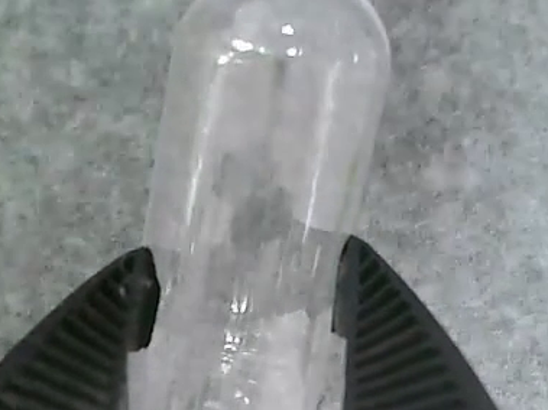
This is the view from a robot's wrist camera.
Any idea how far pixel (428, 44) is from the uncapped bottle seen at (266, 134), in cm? Approximately 5 centimetres.
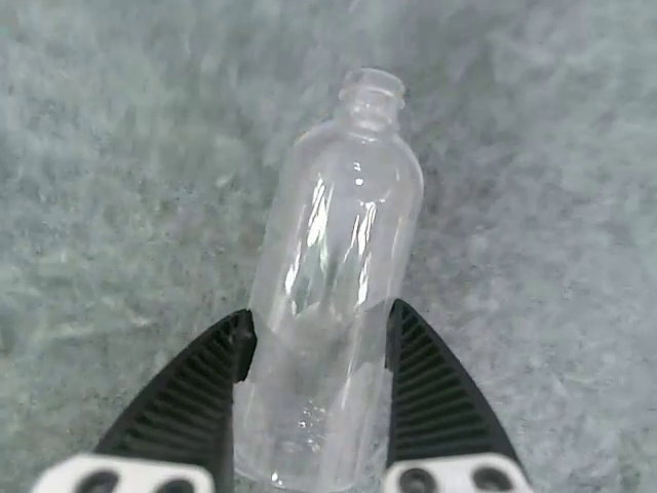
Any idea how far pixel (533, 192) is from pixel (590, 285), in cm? Approximately 5 centimetres.
